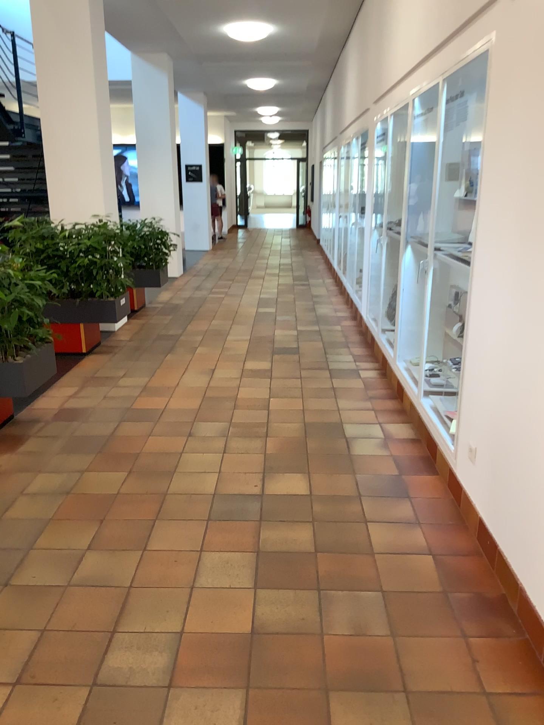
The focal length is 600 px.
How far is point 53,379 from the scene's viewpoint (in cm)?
474

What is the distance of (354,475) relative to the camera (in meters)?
3.33

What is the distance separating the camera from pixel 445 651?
209 centimetres

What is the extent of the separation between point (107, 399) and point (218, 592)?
2361 millimetres

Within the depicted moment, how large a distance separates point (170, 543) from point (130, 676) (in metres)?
0.74

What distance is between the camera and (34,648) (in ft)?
6.86

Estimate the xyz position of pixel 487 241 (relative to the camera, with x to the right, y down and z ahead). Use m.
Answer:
(0.91, -0.48, 2.52)

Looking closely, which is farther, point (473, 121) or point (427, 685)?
point (473, 121)

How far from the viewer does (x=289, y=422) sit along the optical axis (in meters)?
4.06

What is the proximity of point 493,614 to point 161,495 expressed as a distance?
5.43 feet

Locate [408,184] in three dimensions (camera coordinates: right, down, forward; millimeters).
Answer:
(1034, -1286, 4543)

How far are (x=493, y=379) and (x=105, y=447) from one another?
7.54 feet

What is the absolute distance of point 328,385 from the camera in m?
4.70

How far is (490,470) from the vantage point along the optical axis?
8.40 ft

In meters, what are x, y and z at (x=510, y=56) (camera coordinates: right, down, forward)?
(0.91, -1.13, 2.29)

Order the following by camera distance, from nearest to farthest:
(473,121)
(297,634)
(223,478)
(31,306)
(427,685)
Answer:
(427,685) < (297,634) < (223,478) < (31,306) < (473,121)

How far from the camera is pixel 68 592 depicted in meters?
2.38

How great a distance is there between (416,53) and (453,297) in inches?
64.3

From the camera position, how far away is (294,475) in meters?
3.34

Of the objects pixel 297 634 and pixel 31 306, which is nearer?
pixel 297 634

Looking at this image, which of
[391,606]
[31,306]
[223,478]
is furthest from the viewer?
[31,306]

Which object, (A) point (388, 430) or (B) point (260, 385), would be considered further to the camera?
(B) point (260, 385)

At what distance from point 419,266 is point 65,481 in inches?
115
